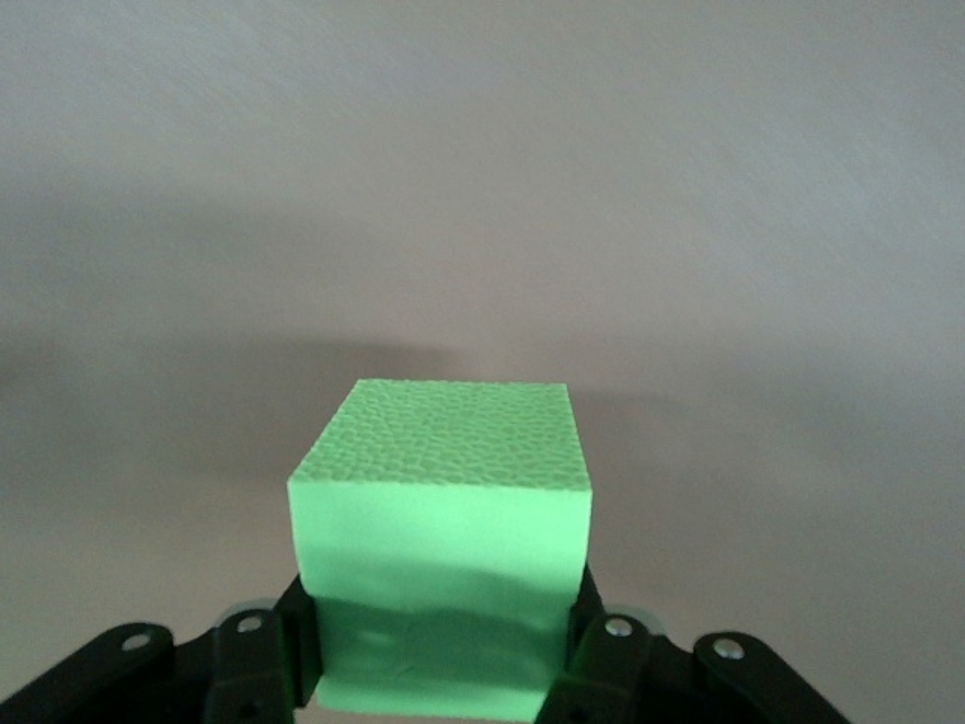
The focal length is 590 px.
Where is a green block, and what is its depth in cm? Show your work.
Position in the image: (441, 493)
Edge pixels: (294, 546), (585, 553)
Span in pixels = √((585 − 294)² + (553 − 546)²) = 291 px
True span ≈ 5.9 cm
Depth = focal length × true span ÷ span in pixels = 590 × 5.9 ÷ 291 = 12.0 cm
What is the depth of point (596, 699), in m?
0.087
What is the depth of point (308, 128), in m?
0.221
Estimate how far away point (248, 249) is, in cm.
23.4
